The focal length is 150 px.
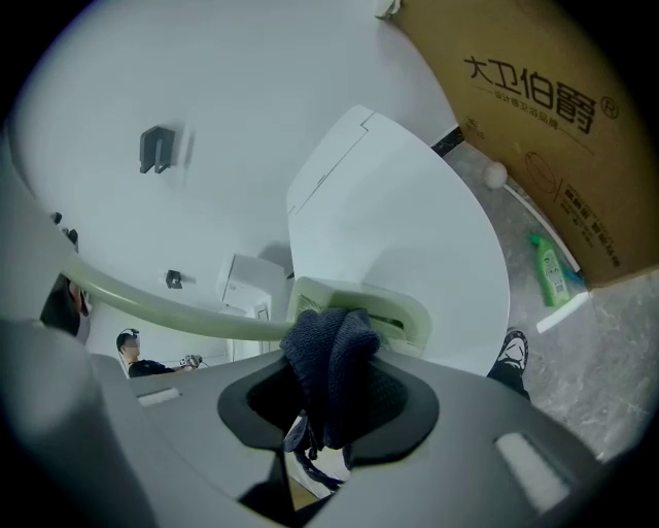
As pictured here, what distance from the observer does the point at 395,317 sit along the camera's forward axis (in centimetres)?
12.7

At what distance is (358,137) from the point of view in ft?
0.96

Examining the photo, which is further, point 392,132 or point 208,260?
point 208,260

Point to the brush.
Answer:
(354, 306)

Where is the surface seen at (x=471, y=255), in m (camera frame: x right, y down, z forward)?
(0.144, -0.014, 0.125)

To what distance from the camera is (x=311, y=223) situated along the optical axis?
38.8 cm

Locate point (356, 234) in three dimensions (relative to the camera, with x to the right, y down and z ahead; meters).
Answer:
(0.046, -0.059, 0.258)

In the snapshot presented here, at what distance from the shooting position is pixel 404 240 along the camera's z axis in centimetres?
18.8

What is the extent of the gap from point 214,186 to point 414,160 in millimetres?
802

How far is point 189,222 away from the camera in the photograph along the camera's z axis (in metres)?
0.70

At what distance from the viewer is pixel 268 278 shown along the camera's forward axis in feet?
2.75

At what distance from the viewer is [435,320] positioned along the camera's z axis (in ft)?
0.47

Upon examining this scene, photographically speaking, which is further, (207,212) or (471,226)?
(207,212)

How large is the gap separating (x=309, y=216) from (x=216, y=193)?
1.903 feet

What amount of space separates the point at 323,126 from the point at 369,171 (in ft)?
1.39

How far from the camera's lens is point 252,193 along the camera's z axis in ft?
2.17

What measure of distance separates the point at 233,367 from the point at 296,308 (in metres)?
0.09

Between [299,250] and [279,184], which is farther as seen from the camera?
[279,184]
